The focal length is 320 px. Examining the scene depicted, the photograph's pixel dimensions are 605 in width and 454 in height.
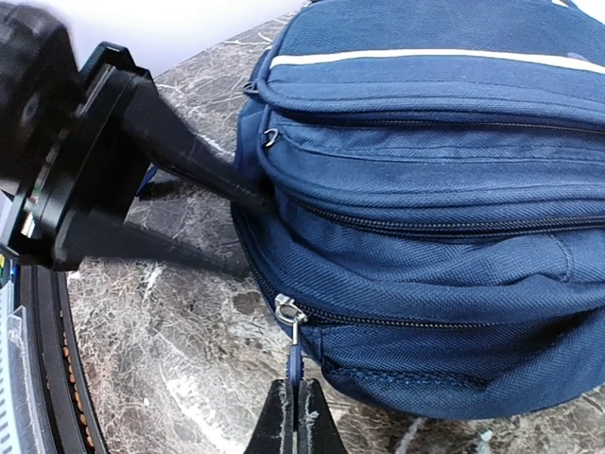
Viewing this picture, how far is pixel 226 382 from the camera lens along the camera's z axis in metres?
0.160

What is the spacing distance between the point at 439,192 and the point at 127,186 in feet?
0.462

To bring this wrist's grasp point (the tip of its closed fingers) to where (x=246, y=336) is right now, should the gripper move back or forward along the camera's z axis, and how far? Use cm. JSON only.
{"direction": "forward", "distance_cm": 8.2}

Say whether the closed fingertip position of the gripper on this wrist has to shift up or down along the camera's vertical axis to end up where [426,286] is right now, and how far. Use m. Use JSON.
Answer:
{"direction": "up", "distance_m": 0.034}

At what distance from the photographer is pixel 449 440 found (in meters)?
0.117

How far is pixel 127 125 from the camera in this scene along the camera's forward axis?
11.5 cm

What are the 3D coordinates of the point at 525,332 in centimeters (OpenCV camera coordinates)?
(7.6, 3.5, 8.4)

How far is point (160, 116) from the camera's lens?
11.7 cm

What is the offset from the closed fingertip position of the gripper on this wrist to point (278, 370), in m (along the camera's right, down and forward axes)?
(-0.008, 0.023, 0.065)

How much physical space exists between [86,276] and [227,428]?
179mm

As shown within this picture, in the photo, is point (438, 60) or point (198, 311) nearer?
point (438, 60)

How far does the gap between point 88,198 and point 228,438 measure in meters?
0.133

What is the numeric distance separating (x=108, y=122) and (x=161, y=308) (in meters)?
0.132

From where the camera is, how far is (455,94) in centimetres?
9.7

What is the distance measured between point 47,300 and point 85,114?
21.3cm

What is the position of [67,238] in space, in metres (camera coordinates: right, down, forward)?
(-0.085, 0.004, 0.102)

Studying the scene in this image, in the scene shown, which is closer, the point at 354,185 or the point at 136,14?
the point at 354,185

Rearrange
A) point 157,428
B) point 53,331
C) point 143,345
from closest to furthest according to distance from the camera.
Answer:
point 157,428 → point 143,345 → point 53,331

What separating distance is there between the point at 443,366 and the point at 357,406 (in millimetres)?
63

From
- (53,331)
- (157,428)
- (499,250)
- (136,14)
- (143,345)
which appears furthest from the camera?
(136,14)

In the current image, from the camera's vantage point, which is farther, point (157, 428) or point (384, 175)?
point (157, 428)

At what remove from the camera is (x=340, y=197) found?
10.7 centimetres

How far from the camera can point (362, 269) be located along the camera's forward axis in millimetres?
104

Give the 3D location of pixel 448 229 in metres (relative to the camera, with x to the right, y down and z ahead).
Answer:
(0.048, 0.000, 0.094)

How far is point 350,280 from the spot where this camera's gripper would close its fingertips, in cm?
4.0

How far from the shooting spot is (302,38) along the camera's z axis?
151mm

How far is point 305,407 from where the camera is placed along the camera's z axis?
75 mm
